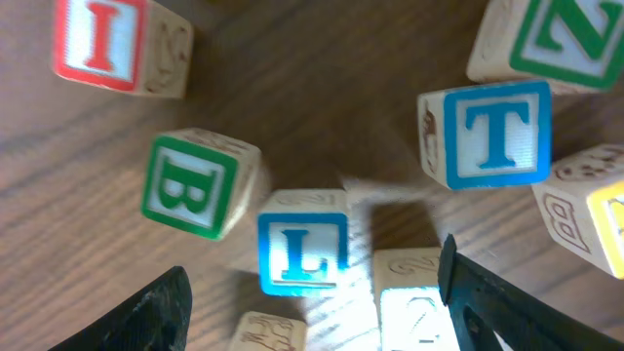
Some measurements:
Suppose the image is rotated so its left edge becomes the top edge. Would the cube located at 302,217 be below or above the green block located at 191,171?
Answer:
below
If I stand where the camera is, which way do I move my hand to go from the cube located at 302,217 to the green block located at 191,171, right or left?
Answer:
left
